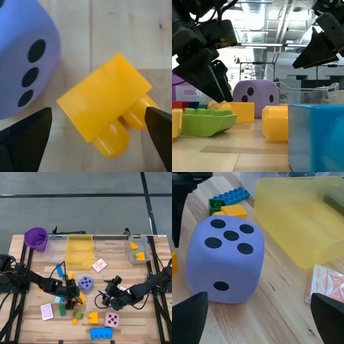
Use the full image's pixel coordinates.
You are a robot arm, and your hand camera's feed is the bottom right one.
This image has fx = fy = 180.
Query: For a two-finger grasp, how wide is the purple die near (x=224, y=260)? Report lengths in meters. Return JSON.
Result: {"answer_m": 0.075}
